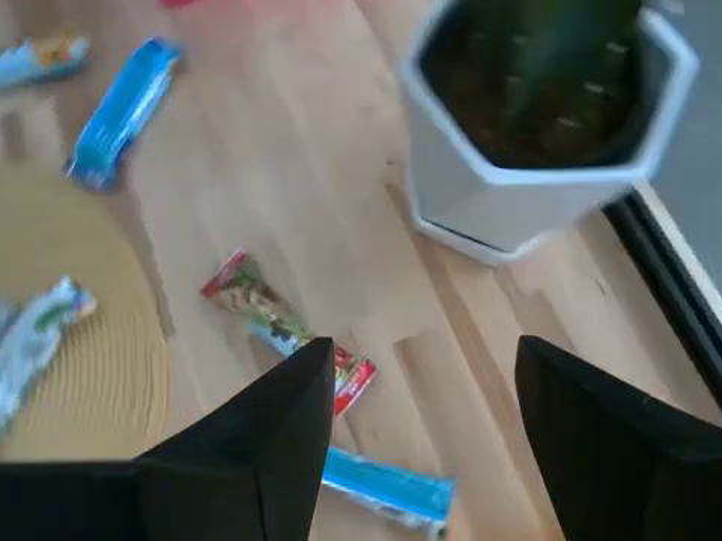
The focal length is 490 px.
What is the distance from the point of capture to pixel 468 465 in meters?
0.306

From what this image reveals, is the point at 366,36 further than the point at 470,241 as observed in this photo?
Yes

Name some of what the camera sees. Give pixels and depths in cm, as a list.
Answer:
- blue bar [387, 489]: 28.8 cm
- multicoloured bar [285, 323]: 32.6 cm

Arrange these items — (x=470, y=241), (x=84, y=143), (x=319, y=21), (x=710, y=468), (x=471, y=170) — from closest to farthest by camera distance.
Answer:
(x=710, y=468)
(x=471, y=170)
(x=470, y=241)
(x=84, y=143)
(x=319, y=21)

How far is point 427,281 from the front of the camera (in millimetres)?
342

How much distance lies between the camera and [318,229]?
357 millimetres

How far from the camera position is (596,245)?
1.124 ft

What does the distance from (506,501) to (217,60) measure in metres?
0.393

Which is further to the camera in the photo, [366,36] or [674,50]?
[366,36]

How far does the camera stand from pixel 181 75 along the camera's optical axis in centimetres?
40.1

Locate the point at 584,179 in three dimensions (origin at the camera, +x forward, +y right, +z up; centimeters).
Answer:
(21.0, 9.8, 4.0)

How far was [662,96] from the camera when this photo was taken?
0.222 m

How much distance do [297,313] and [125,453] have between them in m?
0.141

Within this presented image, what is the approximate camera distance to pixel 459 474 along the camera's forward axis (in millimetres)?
304

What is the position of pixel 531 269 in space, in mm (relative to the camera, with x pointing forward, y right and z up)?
(341, 121, 1)

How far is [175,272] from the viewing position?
13.89 inches

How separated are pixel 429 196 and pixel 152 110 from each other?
0.243 m

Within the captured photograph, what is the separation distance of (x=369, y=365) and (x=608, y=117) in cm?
20.3
